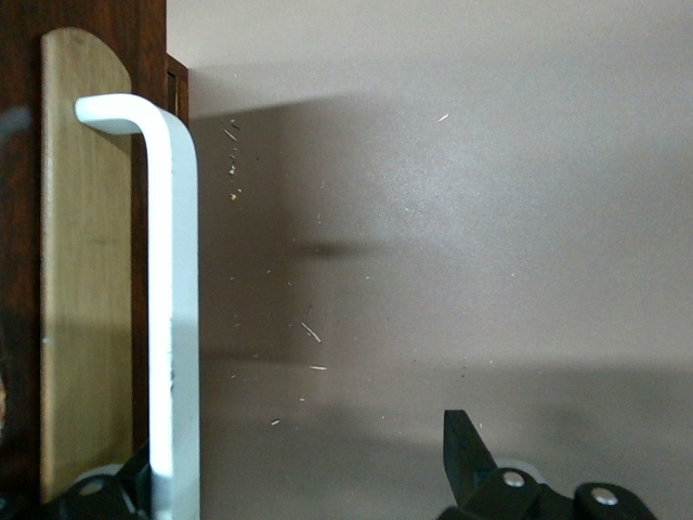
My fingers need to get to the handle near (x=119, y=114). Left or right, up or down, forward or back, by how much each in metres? 0.055 meters to the left, 0.108 meters up and 0.037 meters back in the hand's frame.
